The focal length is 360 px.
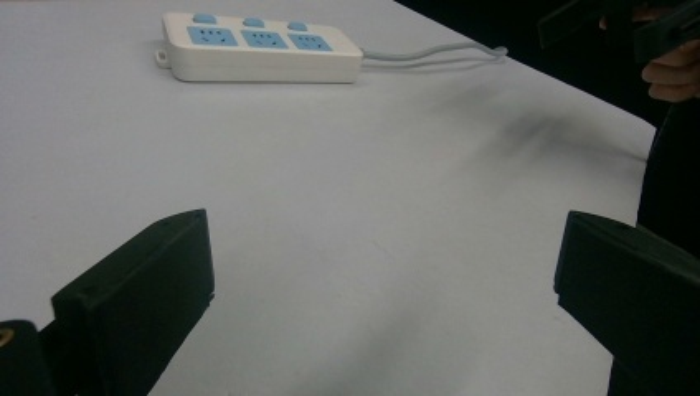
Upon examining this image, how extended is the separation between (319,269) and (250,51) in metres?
0.191

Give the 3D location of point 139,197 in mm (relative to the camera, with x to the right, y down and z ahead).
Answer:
(-114, -1, 192)

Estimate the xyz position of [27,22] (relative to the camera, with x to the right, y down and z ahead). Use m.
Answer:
(-0.258, -0.141, 0.286)

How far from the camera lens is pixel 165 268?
70mm

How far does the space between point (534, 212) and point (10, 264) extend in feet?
1.019

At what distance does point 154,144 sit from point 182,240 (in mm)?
178

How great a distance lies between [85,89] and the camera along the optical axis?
9.62 inches

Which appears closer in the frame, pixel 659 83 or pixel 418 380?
pixel 418 380

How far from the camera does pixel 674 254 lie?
0.212ft

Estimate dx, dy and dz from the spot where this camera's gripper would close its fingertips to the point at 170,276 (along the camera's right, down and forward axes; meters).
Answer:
(-0.046, 0.008, -0.042)

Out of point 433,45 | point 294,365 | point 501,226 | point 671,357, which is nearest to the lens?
point 671,357

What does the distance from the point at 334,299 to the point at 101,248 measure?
0.112 m

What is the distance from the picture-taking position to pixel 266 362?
0.488 ft

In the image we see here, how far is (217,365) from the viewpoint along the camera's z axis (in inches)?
5.65

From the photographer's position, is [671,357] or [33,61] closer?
[671,357]

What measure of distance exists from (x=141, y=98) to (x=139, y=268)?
235 millimetres

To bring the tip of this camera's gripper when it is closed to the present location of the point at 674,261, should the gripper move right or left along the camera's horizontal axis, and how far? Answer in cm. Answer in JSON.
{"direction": "right", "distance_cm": 4.7}

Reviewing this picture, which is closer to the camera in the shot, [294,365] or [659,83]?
[294,365]

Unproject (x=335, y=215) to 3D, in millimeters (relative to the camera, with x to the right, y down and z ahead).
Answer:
(-9, 10, 219)

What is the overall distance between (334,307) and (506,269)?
11.5 cm

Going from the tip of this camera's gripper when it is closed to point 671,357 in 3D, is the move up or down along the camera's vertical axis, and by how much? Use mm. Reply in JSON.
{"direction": "down", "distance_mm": 19}

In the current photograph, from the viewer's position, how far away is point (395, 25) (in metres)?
0.510

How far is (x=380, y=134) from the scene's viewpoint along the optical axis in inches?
11.65

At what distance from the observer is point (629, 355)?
6.6cm

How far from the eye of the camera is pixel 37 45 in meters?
0.267

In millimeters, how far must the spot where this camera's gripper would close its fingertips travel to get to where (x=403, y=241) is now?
108

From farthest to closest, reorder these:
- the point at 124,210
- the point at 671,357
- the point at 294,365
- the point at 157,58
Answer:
the point at 157,58 > the point at 124,210 > the point at 294,365 > the point at 671,357
